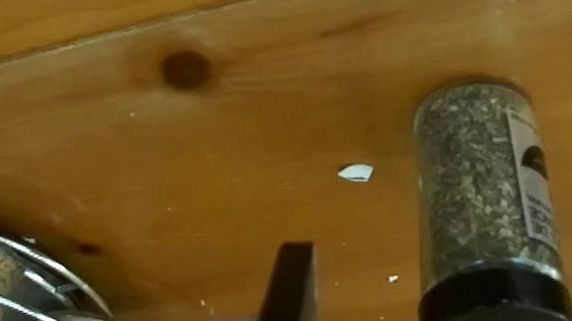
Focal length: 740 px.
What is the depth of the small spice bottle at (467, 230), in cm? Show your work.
Physical size ≈ 3.9 cm
Opposite edges: (421, 232), (554, 227)
Apparent size = √((554 − 421)² + (232 − 227)²) = 133 px
Distance from the camera = focal length × physical size / apparent size = 740 × 3.9 / 133 = 21.7 cm
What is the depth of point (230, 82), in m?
0.249
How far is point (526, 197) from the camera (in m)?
0.220
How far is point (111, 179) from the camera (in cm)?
28.8
